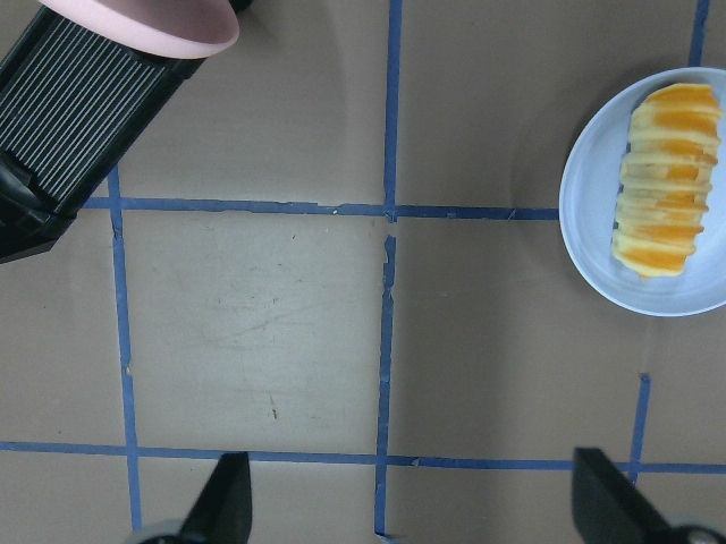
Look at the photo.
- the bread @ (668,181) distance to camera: 0.397 m
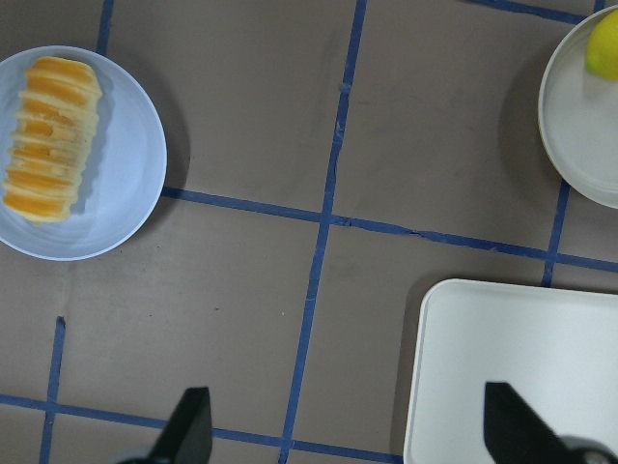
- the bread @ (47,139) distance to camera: 0.395 m
